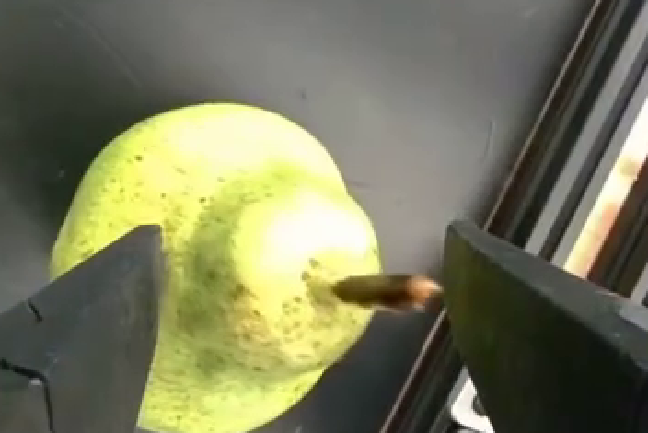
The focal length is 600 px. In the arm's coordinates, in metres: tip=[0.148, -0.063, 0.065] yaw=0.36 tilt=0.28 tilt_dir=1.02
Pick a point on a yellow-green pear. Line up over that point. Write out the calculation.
Yellow-green pear: pixel (225, 260)
Going straight down, the gripper lands at: (316, 257)
Gap right in the picture ≈ -0.017 m
Gap up in the picture ≈ 0.002 m
Picture right, in the arm's axes = (cos(yaw), sin(yaw)) = (cos(0.36), sin(0.36)) = (0.936, 0.352)
Picture up, in the arm's axes = (-sin(yaw), cos(yaw)) = (-0.352, 0.936)
Move = gap right * picture right + gap up * picture up = -0.017 * (0.936, 0.352) + 0.002 * (-0.352, 0.936) = (-0.017, -0.004) m
Target = tip + move = (0.148, -0.063) + (-0.017, -0.004) = (0.131, -0.067) m
Distance to move = sqrt((-0.017)^2 + (-0.004)^2) = 0.017 m
Lined up before the move (within 0.02 m)? 0.017 < 0.02, so yes
